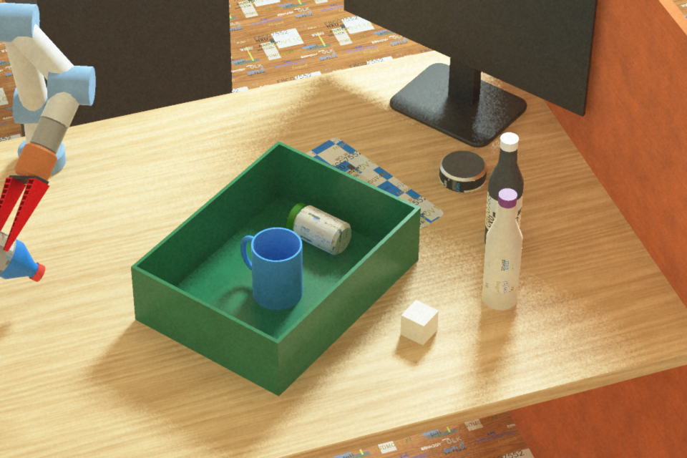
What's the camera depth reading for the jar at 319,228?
Maybe 11.6 feet.
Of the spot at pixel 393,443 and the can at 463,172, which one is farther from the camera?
I think the spot at pixel 393,443.
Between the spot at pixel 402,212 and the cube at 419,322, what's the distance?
It comes to 0.7 feet.
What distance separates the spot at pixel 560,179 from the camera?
Its depth is about 12.2 feet.
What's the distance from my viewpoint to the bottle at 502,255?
11.1 feet, roughly.
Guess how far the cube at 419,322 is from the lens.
Approximately 11.1 feet.
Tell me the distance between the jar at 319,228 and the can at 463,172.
Somewhere around 1.0 feet.
